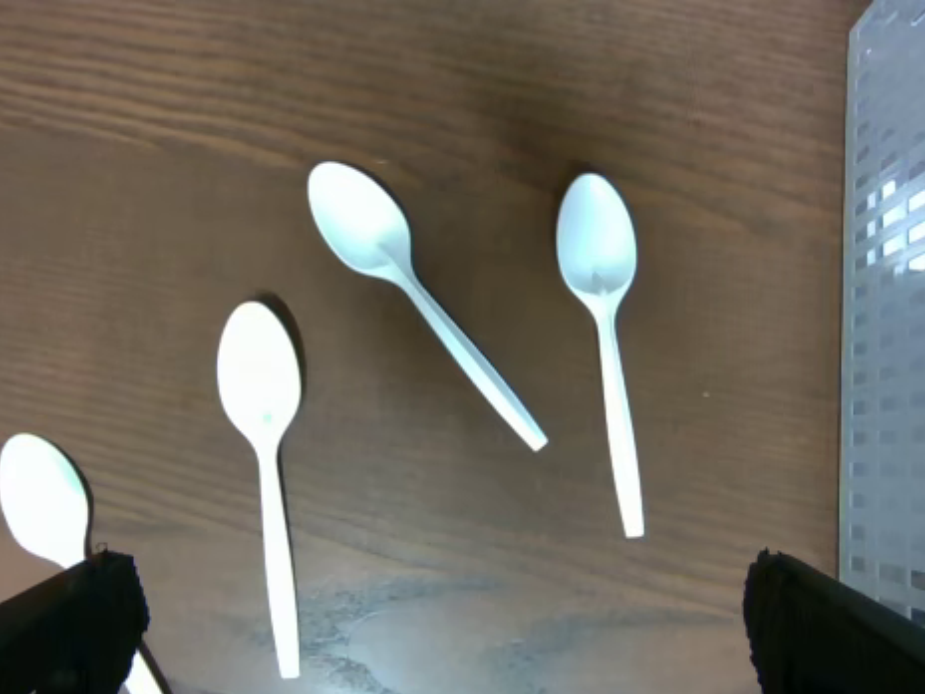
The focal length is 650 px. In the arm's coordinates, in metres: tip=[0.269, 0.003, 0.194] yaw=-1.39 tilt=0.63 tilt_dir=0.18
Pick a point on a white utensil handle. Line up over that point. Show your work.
White utensil handle: at (473, 361)
Going straight down, the gripper lands at: (432, 513)
Offset right in the picture ≈ 0.019 m
Offset up in the picture ≈ 0.070 m
Picture right, in the arm's axes = (cos(yaw), sin(yaw)) = (cos(-1.39), sin(-1.39)) = (0.180, -0.984)
Picture up, in the arm's axes = (-sin(yaw), cos(yaw)) = (0.984, 0.180)
Move = offset right × picture right + offset up × picture up = 0.019 × (0.180, -0.984) + 0.070 × (0.984, 0.180) = (0.072, -0.006) m
Target = tip + move = (0.269, 0.003) + (0.072, -0.006) = (0.341, -0.003) m
Length of the move = √(0.072² + (-0.006)²) = 0.072 m
Lined up already (within 0.02 m)? 0.072 ≥ 0.02, so no
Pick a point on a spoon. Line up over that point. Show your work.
Spoon: at (361, 222)
Going straight down, the gripper lands at: (432, 513)
Offset right in the picture ≈ -0.034 m
Offset up in the picture ≈ 0.135 m
Picture right, in the arm's axes = (cos(yaw), sin(yaw)) = (cos(-1.39), sin(-1.39)) = (0.180, -0.984)
Picture up, in the arm's axes = (-sin(yaw), cos(yaw)) = (0.984, 0.180)
Move = offset right × picture right + offset up × picture up = -0.034 × (0.180, -0.984) + 0.135 × (0.984, 0.180) = (0.127, 0.058) m
Target = tip + move = (0.269, 0.003) + (0.127, 0.058) = (0.396, 0.061) m
Length of the move = √(0.127² + 0.058²) = 0.140 m
Lined up already (within 0.02 m)? 0.140 ≥ 0.02, so no
